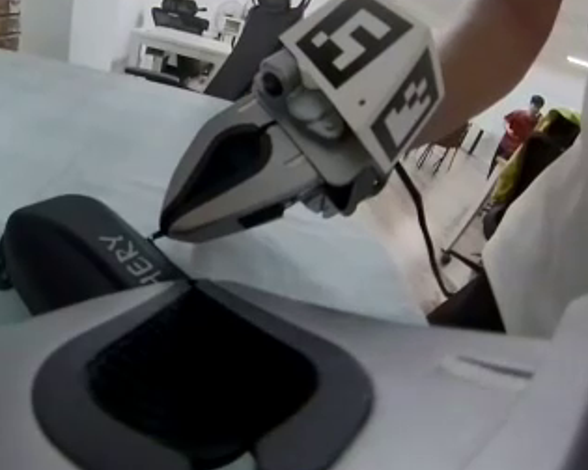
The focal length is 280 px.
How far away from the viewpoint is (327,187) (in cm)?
19.6

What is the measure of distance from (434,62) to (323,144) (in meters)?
0.078

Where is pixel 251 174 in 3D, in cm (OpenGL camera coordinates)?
(-2.5, 3.7, -17.1)

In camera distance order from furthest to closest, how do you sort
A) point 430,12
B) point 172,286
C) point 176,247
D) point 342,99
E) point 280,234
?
point 430,12 > point 280,234 > point 176,247 > point 342,99 > point 172,286

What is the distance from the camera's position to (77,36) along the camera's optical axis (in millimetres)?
542

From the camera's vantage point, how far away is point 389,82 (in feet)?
0.431

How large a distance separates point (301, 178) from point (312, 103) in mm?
45

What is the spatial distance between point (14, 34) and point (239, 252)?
39.62 inches

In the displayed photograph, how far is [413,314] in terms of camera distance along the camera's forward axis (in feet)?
0.888

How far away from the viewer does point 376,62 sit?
5.25 inches

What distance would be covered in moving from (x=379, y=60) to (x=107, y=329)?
6.42 inches

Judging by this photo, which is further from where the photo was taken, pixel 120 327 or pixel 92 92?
pixel 92 92

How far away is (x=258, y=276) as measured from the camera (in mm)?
220

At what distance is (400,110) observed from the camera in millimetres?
148

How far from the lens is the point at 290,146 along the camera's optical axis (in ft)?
0.572

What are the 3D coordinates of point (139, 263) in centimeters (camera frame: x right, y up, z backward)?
(-7.1, -1.8, -12.4)

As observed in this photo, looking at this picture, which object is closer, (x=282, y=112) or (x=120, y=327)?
(x=120, y=327)

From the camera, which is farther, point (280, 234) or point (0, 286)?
point (280, 234)

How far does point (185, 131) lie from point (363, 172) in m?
0.286

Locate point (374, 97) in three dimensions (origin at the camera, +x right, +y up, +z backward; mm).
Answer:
(44, 64, -134)

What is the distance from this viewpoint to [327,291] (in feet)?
0.795

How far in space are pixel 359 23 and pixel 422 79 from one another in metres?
0.047

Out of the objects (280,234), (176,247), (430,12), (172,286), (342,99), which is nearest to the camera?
(172,286)
